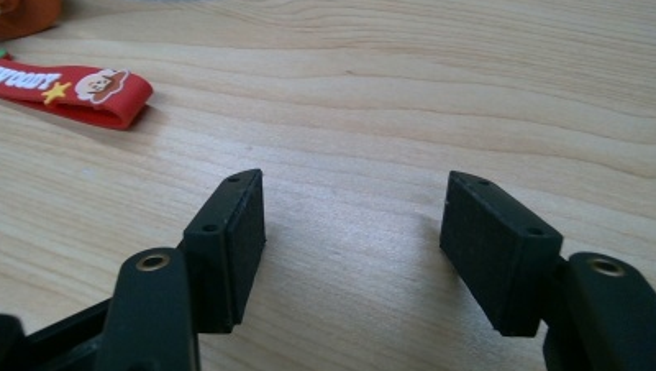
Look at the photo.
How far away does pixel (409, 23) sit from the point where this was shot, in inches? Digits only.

6.2

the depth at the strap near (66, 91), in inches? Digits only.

4.7

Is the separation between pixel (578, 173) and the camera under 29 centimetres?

Yes.

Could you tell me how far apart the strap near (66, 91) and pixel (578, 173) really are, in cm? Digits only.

17.7

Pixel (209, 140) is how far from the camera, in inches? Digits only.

4.9

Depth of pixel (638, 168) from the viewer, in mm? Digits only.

123

